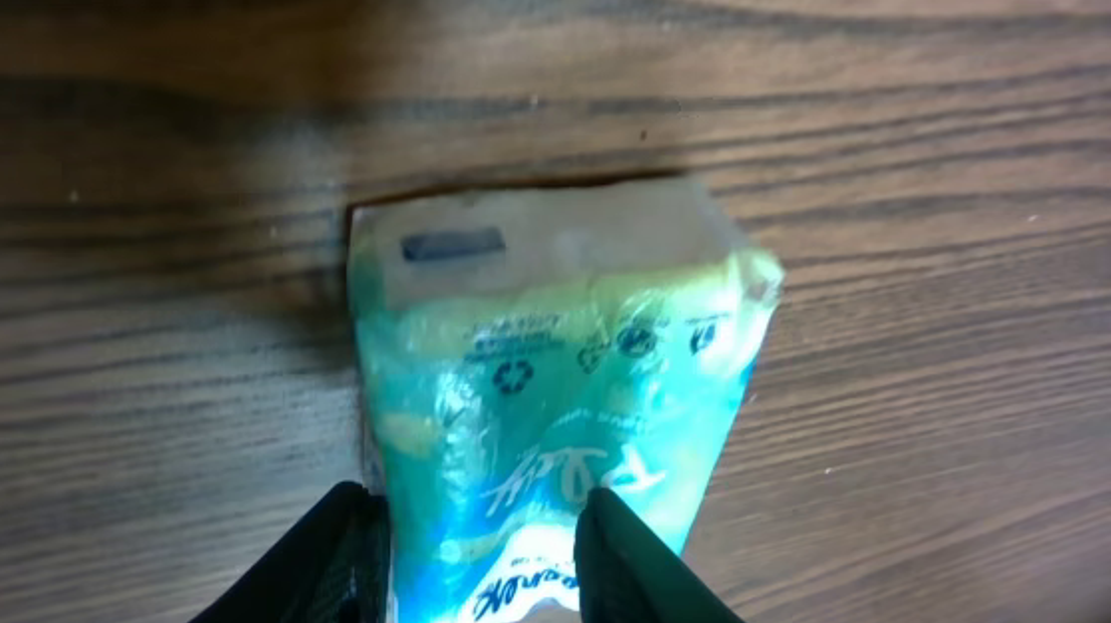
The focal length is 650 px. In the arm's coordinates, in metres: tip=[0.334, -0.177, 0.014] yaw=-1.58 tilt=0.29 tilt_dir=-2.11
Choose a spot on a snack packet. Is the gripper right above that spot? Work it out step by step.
Snack packet: pixel (564, 307)
Where the gripper would land: (469, 516)
Gap right in the image ≈ 0.011 m
Gap up in the image ≈ 0.037 m
Image right, in the arm's axes = (cos(yaw), sin(yaw)) = (cos(-1.58), sin(-1.58)) = (-0.009, -1.000)
Image up, in the arm's axes = (-sin(yaw), cos(yaw)) = (1.000, -0.009)
Move = gap right · image right + gap up · image up = 0.011 · (-0.009, -1.000) + 0.037 · (1.000, -0.009) = (0.037, -0.011) m
New position = tip + move = (0.334, -0.177) + (0.037, -0.011) = (0.371, -0.188) m
Distance to move = √(0.037² + (-0.011)²) = 0.039 m
Lined up (within 0.02 m)? 0.039 ≥ 0.02, so no
